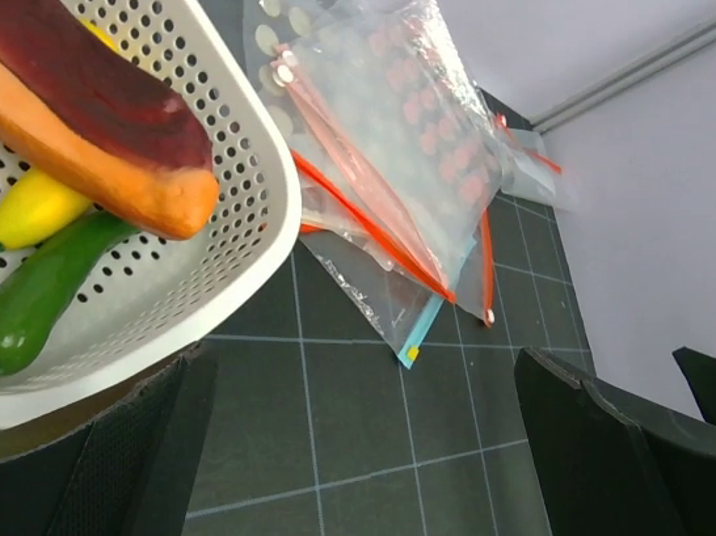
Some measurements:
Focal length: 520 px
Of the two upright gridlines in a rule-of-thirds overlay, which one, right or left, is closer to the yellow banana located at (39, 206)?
left
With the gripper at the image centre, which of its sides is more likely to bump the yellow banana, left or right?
left
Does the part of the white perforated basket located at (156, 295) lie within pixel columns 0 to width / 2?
yes
